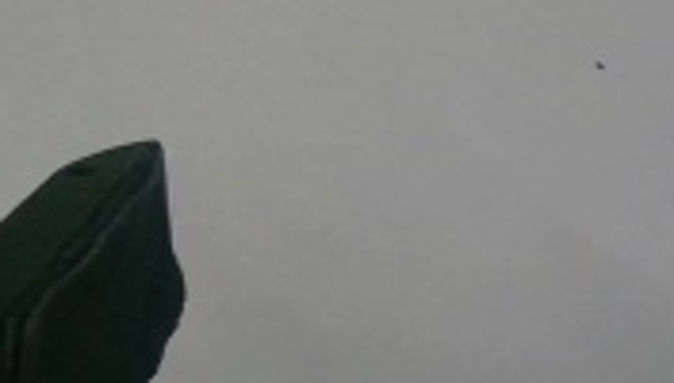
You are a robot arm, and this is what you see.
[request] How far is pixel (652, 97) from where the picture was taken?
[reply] 20.3 centimetres.
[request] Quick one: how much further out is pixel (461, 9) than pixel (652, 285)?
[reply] 5.4 centimetres.
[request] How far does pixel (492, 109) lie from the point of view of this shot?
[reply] 20.0 centimetres.
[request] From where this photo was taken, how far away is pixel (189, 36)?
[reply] 21.4 centimetres.
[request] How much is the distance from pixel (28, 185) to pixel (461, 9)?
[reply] 11.7 centimetres.
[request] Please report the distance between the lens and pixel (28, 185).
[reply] 18.3 centimetres.
